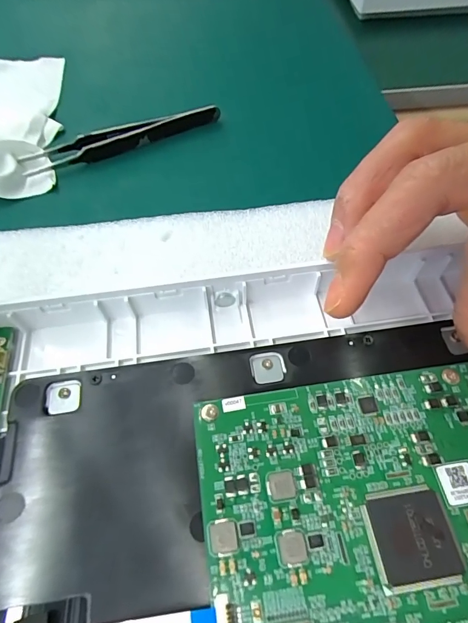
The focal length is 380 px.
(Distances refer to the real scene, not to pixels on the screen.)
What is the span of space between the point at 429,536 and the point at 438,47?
0.495m

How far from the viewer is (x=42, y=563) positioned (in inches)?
4.05

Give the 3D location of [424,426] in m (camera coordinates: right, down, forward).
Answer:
(0.058, 0.035, 0.116)

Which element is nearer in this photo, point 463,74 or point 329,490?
point 329,490

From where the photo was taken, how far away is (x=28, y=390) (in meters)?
0.129

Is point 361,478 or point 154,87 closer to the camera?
point 361,478

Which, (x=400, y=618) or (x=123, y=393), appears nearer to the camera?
(x=400, y=618)

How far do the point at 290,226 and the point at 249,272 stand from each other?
4.9cm

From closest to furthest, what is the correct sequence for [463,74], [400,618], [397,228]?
[400,618]
[397,228]
[463,74]

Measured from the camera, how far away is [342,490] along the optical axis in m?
0.107

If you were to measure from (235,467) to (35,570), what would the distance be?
0.059 m

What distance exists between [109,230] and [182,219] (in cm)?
3.4

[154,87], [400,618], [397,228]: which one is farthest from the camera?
[154,87]

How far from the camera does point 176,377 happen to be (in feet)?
0.429

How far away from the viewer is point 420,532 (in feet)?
0.331

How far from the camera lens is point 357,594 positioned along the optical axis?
0.314 feet

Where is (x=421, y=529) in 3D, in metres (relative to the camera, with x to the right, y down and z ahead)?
(0.050, 0.058, 0.101)

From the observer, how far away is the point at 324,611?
0.309 feet

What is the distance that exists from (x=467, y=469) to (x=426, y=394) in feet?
0.076

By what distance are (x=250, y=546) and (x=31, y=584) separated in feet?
0.191

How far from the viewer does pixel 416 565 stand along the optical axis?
9.8 centimetres

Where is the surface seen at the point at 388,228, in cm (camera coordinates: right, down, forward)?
(4.7, -2.5, 11.6)

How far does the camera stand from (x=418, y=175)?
11.4 cm
